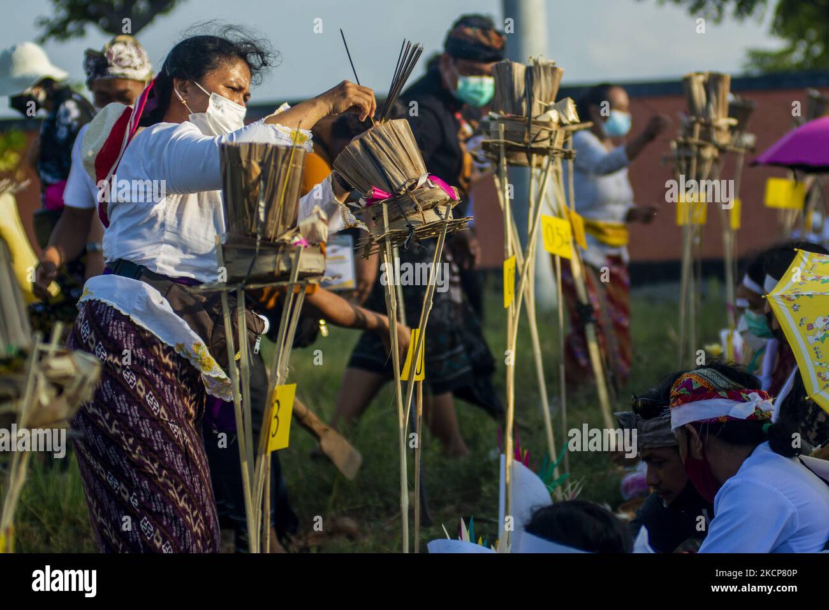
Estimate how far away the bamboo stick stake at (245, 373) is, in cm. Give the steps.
Edge pixels: (242, 291), (247, 478)
Real size ≈ 37.5 cm
Size in pixels = √((247 - 242)² + (478 - 291)²) = 187 px
Focal length ≈ 1990 px
Distance = focal length × real size / size in pixels = 1990 × 37.5 / 187 = 399.1 cm
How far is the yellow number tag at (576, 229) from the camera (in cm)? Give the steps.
Edge pixels: (573, 210), (584, 249)
Real size ≈ 14.7 cm
Size in pixels = √((584 - 573)² + (249 - 210)²) = 41 px
Distance = focal length × real size / size in pixels = 1990 × 14.7 / 41 = 713.5 cm
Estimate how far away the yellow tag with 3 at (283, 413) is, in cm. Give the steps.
Edge pixels: (285, 384), (276, 451)
Real size ≈ 14.1 cm
Size in pixels = √((285 - 276)² + (451 - 384)²) = 68 px
Distance = focal length × real size / size in pixels = 1990 × 14.1 / 68 = 412.6 cm
